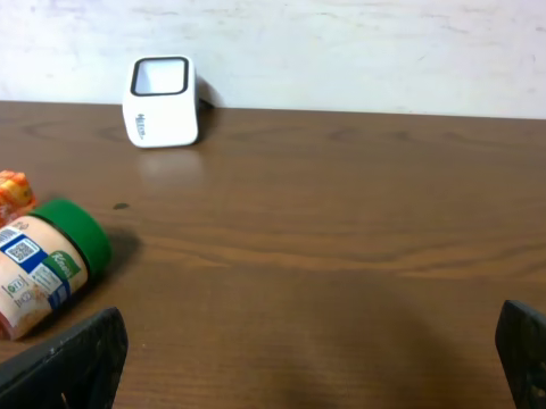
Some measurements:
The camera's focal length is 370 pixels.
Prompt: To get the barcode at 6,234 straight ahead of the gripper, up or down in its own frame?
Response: Down

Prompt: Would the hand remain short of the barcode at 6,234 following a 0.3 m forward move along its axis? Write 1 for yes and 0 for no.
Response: 0

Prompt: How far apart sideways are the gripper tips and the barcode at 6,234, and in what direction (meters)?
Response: Left by 0.196 m

